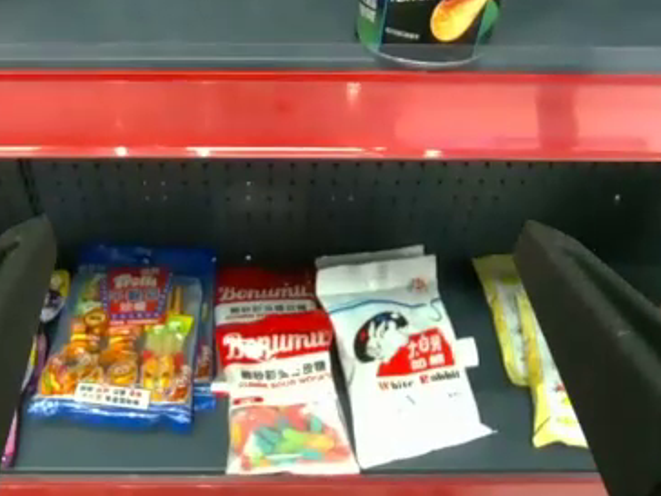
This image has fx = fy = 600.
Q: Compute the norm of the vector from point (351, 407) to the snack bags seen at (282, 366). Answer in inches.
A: About 3.2 in
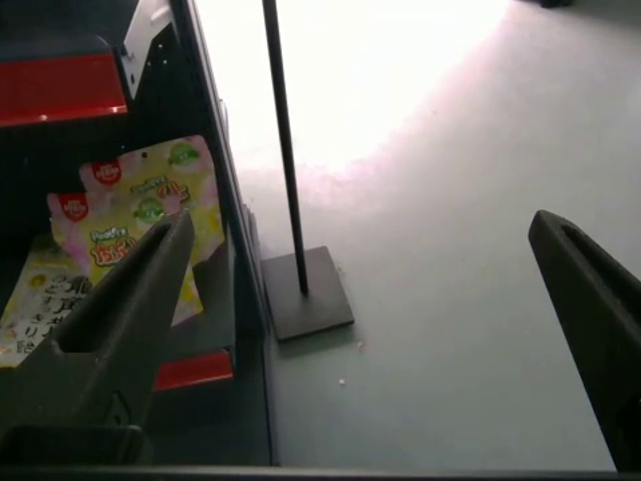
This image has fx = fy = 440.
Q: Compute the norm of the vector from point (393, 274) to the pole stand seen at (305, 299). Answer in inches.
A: About 11.9 in
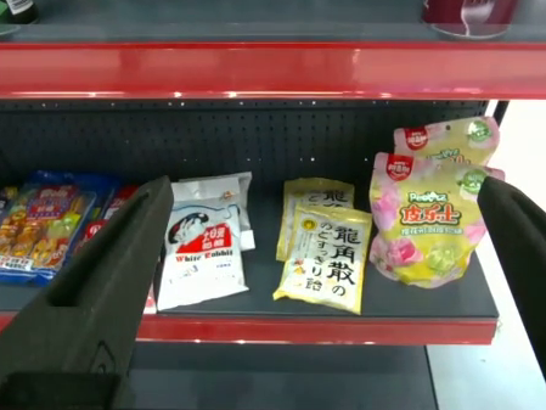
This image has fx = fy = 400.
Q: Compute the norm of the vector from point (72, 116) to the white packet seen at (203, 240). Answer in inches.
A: About 12.8 in
